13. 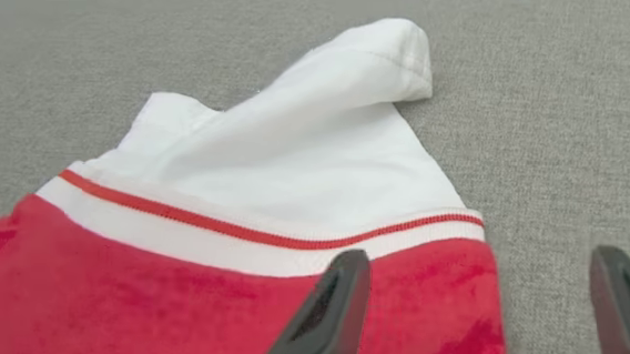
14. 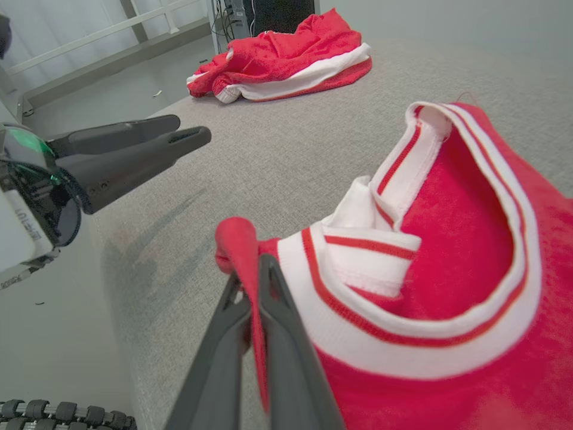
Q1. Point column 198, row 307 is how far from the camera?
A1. 171 mm

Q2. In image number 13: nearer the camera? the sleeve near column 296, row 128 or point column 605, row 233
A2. point column 605, row 233

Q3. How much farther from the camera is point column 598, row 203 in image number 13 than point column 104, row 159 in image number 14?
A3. 25 mm

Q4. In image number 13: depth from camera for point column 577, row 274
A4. 141 mm

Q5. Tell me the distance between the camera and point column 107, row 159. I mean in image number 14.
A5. 133 mm

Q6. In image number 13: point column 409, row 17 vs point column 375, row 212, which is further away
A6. point column 409, row 17

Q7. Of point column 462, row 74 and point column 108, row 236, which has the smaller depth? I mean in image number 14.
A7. point column 108, row 236

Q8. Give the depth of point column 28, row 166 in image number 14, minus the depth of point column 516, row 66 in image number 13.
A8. -117 mm

